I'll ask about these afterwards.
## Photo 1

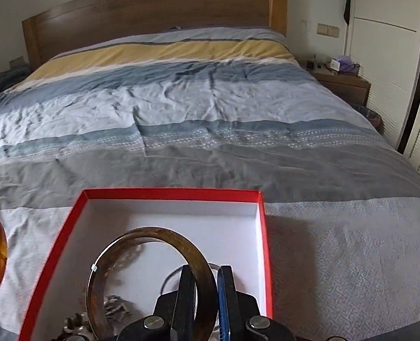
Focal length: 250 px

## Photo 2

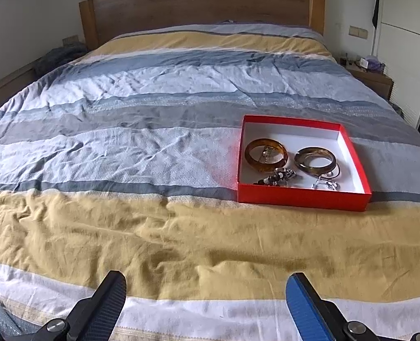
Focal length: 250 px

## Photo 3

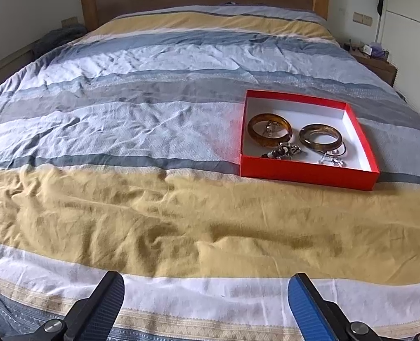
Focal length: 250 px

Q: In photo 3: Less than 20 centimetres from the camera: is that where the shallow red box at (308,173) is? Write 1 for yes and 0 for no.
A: 0
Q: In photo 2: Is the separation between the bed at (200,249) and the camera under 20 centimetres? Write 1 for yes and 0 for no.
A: 0
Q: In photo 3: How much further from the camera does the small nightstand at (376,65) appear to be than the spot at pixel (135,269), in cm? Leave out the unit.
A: 114.5
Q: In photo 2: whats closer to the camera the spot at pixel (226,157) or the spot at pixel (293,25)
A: spot at pixel (226,157)
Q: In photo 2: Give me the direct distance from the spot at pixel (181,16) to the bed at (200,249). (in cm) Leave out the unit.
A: 184.0
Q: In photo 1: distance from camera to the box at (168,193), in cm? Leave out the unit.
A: 27.0
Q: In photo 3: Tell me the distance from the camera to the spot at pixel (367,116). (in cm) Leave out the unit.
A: 49.2
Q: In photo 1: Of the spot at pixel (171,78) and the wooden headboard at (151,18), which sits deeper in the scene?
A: wooden headboard at (151,18)
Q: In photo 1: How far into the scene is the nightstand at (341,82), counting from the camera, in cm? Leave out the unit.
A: 133.4
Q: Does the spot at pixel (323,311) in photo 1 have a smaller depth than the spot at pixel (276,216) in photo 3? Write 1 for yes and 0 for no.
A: 1
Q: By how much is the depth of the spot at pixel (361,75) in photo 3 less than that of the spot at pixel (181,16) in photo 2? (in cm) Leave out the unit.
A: 89.3
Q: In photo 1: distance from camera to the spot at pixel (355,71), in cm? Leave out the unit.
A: 141.4
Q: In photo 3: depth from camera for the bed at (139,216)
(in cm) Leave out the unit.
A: 29.3
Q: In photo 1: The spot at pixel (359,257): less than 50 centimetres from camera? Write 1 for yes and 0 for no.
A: 1
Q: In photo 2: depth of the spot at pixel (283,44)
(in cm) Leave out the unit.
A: 133.3
